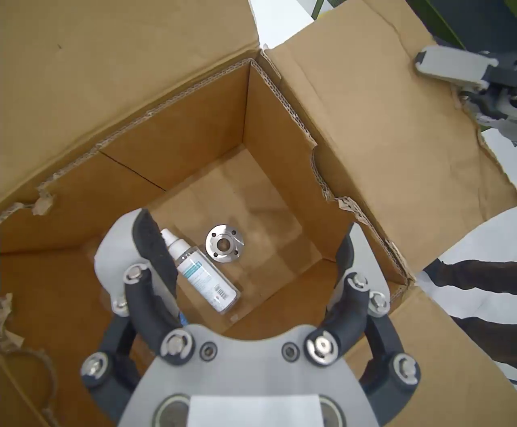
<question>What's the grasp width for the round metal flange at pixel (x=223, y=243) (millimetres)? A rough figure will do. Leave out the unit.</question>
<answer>56</answer>
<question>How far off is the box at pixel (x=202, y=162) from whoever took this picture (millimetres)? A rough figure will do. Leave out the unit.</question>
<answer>278</answer>
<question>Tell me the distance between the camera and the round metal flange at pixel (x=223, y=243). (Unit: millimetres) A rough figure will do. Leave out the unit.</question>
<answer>288</answer>
